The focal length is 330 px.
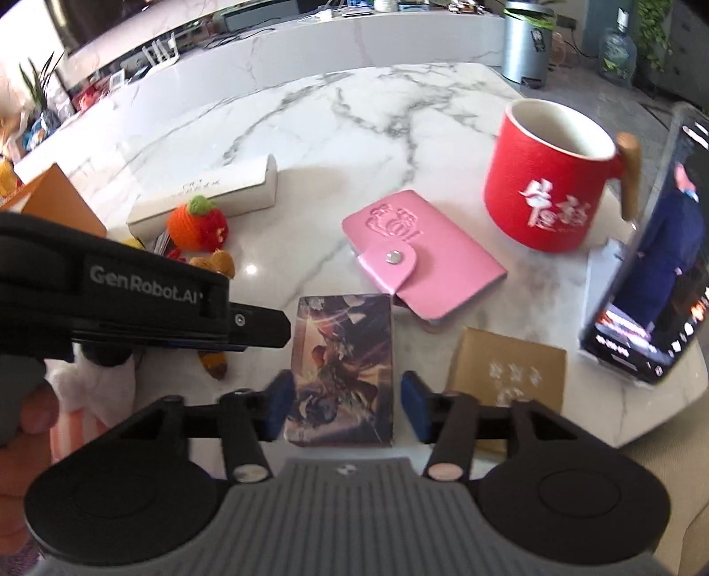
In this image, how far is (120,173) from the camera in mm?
390

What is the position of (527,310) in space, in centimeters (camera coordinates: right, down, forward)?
(11.9, 0.7, 20.0)

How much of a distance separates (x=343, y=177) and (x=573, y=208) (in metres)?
0.198

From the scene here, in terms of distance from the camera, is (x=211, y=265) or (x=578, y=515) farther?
(x=211, y=265)

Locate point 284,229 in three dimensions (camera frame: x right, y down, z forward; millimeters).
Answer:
(-53, -58, 265)

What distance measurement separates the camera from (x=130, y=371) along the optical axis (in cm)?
17.5

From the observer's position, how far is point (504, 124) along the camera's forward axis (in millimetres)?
182

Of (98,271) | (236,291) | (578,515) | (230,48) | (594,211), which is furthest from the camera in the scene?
(230,48)

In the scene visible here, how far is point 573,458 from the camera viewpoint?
5.1 cm

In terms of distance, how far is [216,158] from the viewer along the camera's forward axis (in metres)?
0.348

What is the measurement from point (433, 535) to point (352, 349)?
0.141 metres

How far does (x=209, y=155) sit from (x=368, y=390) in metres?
0.347

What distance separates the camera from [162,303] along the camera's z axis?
8.7cm

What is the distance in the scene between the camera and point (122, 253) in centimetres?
7.3

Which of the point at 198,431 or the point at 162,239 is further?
the point at 162,239

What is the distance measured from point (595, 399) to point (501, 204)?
14.8 centimetres

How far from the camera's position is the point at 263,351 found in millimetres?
211

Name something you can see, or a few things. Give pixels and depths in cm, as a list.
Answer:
- dark picture card box (343, 367): 17.4 cm
